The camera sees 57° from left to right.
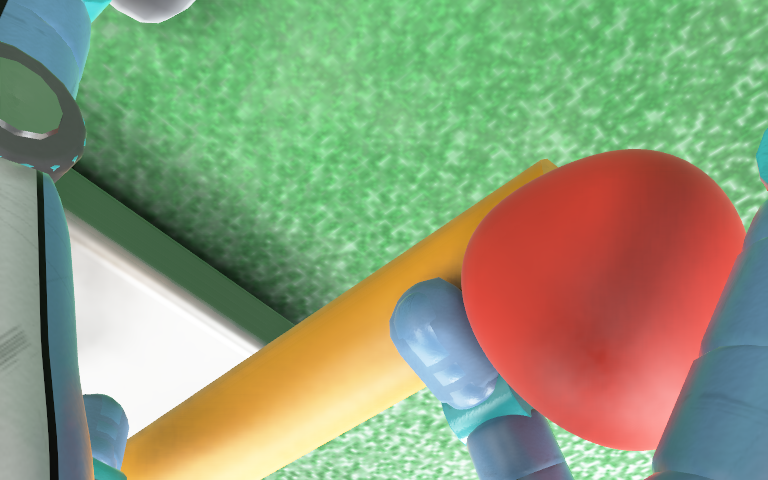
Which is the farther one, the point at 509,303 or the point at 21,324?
the point at 509,303

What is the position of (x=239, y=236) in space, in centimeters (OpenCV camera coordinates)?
(-6.1, -0.1, 29.9)

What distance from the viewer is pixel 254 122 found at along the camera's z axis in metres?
0.264

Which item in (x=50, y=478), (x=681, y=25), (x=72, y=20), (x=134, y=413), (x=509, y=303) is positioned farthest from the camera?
(x=134, y=413)

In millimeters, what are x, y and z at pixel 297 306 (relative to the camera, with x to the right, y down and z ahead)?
(-40, 31, 326)

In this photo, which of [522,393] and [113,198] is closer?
[522,393]

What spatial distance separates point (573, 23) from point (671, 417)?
0.211 meters

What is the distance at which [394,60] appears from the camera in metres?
0.249

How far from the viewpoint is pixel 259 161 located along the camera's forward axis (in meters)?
0.275

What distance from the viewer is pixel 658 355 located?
0.297 ft

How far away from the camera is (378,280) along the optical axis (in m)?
0.140

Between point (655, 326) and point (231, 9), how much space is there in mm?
191

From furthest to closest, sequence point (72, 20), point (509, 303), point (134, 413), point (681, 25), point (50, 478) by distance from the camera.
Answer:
point (134, 413)
point (681, 25)
point (509, 303)
point (72, 20)
point (50, 478)

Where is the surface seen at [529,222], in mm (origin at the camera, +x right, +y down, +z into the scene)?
(21, -3, 102)

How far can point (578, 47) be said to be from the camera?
0.809 ft

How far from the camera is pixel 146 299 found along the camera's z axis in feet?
0.850

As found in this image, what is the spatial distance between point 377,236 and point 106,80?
0.398 feet

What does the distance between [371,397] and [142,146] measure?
170 millimetres

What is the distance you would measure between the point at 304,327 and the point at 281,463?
3.4 cm

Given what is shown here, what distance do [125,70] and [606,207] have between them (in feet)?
0.669

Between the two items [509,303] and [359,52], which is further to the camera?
[359,52]

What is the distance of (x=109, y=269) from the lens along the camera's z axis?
250 millimetres

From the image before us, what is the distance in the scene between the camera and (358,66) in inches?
9.84
